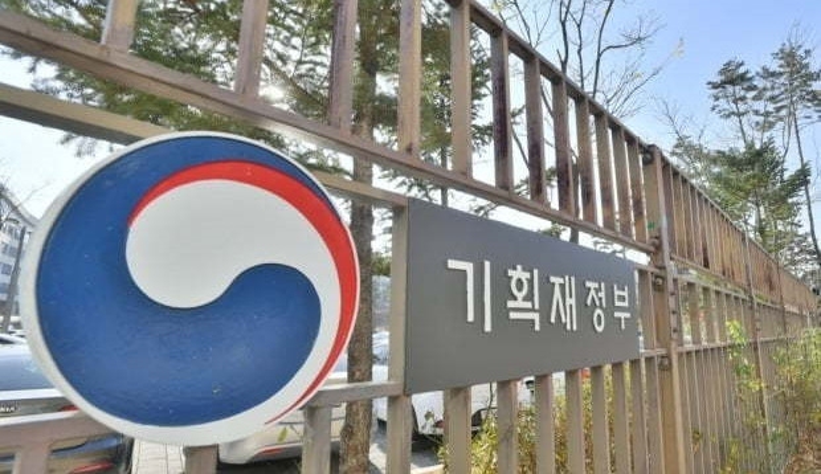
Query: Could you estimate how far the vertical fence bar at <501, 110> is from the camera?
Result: 73.6 inches.
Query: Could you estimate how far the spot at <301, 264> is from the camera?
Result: 45.9 inches.
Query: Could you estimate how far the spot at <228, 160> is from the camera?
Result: 43.2 inches.
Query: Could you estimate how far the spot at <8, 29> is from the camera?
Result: 38.0 inches.
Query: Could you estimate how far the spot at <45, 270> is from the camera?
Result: 37.0 inches.
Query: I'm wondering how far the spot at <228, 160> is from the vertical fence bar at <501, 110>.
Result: 39.9 inches.
